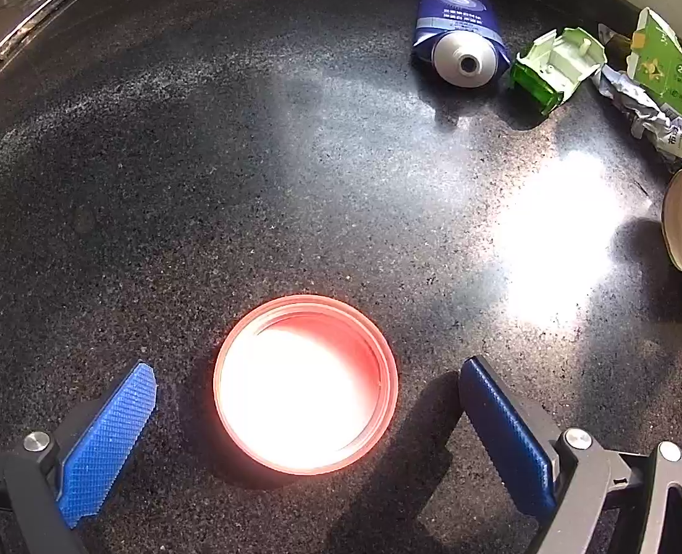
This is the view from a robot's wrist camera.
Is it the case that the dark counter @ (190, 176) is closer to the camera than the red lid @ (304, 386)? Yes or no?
No.
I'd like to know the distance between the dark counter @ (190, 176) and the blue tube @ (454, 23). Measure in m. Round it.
roughly 0.17 m
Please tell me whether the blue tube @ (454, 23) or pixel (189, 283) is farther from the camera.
The blue tube @ (454, 23) sits farther back.
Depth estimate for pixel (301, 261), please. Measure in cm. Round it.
About 13 cm.
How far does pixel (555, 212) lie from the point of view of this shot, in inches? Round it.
About 6 in from the camera.
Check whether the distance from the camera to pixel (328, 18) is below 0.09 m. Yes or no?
No.
